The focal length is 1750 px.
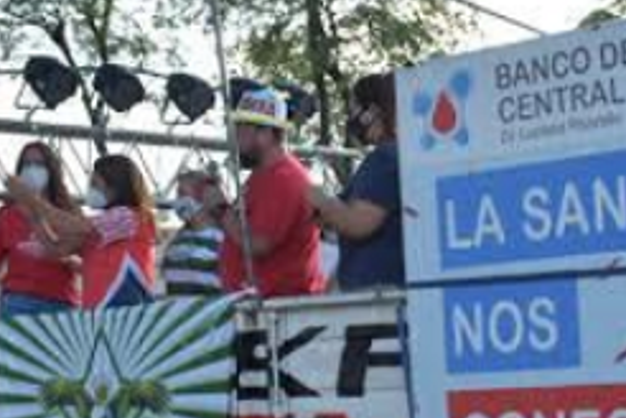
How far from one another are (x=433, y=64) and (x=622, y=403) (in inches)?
42.7

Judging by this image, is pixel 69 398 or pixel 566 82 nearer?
pixel 566 82

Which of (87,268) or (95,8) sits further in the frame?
(95,8)

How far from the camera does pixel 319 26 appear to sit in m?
20.2

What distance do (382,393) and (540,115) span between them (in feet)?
3.06

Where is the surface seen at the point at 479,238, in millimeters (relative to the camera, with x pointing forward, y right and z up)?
(4562, 436, -76)

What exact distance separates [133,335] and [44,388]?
551 millimetres

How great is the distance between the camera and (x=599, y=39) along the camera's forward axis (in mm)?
4338

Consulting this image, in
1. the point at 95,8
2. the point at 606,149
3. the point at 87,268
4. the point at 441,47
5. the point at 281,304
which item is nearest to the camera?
the point at 606,149

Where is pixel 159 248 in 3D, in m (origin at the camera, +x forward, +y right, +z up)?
(7.61, -0.66, -0.17)

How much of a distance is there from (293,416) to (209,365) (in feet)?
1.22

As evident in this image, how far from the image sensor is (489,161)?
4.57 meters

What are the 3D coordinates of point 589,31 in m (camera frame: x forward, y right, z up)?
(4.36, 0.69, 0.44)

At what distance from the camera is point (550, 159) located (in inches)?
173

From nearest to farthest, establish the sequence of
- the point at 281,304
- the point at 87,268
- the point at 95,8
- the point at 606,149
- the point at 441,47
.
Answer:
1. the point at 606,149
2. the point at 281,304
3. the point at 87,268
4. the point at 441,47
5. the point at 95,8

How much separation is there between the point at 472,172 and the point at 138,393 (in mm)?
1532

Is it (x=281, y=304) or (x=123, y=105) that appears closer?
(x=281, y=304)

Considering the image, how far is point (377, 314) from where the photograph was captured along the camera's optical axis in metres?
4.88

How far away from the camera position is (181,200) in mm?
7170

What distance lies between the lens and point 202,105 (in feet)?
24.9

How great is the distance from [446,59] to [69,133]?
9.85 ft

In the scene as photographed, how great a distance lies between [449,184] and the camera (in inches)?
184

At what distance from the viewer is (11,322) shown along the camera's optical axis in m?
6.21
